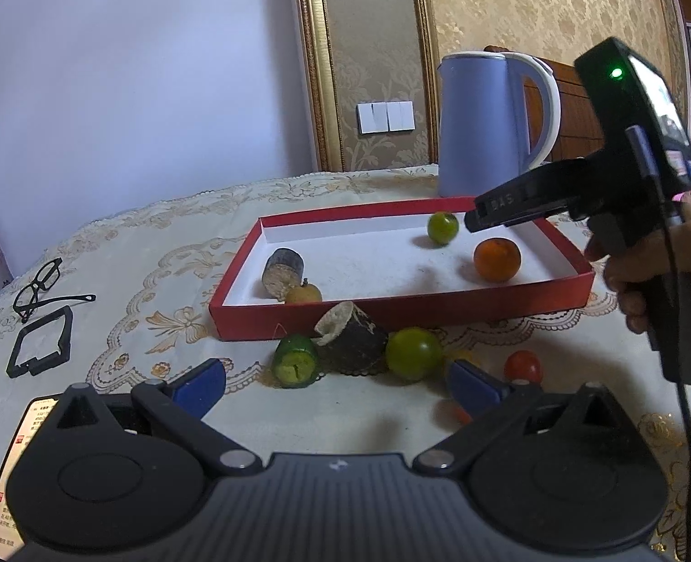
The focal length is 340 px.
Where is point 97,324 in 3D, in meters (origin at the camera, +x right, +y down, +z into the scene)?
(-0.265, 0.047, 0.291)

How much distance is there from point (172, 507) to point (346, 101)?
98.8 centimetres

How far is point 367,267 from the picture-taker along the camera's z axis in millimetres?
336

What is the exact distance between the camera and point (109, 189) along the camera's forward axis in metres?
0.843

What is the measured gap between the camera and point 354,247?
37.5 cm

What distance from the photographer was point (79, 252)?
1.611 feet

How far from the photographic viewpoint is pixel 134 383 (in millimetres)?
213

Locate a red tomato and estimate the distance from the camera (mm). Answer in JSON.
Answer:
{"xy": [523, 367], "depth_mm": 173}

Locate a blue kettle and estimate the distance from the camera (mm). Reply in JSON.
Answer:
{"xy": [495, 128], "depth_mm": 407}

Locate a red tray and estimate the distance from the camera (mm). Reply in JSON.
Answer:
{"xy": [439, 312], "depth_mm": 239}

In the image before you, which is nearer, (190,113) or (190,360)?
(190,360)

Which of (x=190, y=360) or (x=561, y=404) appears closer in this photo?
(x=561, y=404)

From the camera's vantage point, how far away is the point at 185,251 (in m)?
0.425

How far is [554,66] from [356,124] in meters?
0.891

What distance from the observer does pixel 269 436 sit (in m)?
0.178

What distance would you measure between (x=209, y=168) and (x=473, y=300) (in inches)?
36.48

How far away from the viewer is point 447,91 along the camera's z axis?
431 millimetres

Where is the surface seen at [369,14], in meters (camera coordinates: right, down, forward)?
(0.076, -0.769, 0.756)

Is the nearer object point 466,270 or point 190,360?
point 190,360

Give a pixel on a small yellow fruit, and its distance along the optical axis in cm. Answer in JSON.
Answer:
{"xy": [303, 294], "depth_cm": 26.0}

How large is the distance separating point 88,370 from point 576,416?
13.08 inches

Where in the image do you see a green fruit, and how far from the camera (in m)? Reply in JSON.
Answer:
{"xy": [443, 228], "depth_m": 0.344}
